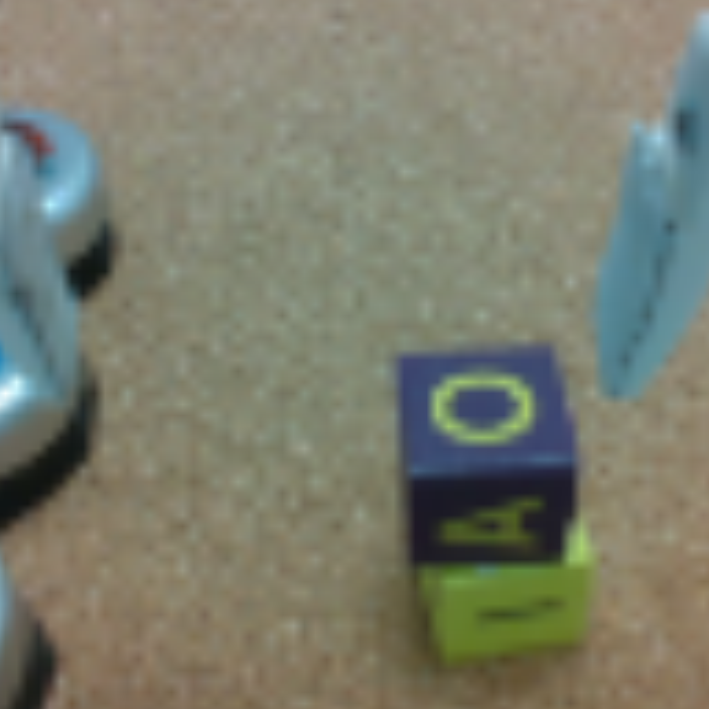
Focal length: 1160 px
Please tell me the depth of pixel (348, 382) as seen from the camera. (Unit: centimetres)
33.5cm.

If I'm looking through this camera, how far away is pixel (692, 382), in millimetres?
331mm.

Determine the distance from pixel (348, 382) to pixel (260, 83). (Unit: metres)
0.158m.

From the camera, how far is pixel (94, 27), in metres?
0.472m.

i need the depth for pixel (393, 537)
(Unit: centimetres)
29.8cm.

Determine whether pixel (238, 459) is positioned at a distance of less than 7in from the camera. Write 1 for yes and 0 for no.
0

